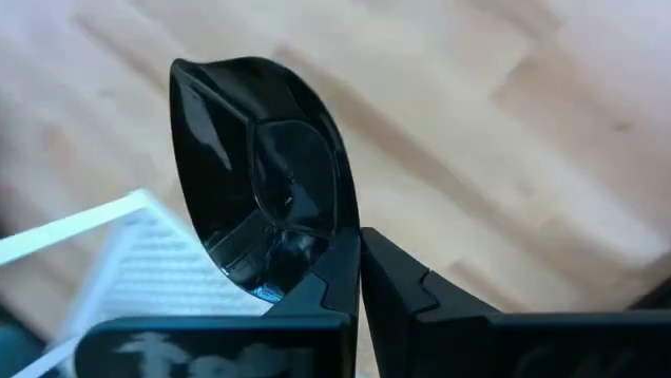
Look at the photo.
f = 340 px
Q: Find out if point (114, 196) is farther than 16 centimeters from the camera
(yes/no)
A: yes
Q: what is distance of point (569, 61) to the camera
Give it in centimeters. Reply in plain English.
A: The range from the camera to point (569, 61) is 18.8 centimeters.
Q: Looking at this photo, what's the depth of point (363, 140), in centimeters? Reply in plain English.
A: Point (363, 140) sits 22.9 centimeters from the camera.
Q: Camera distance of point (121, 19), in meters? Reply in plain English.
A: In camera coordinates, point (121, 19) has a depth of 0.252 meters.
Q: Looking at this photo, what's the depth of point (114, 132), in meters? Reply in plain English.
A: The camera is separated from point (114, 132) by 0.280 meters.
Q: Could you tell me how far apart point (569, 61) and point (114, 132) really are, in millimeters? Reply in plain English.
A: distance from point (569, 61) to point (114, 132) is roughly 326 millimeters
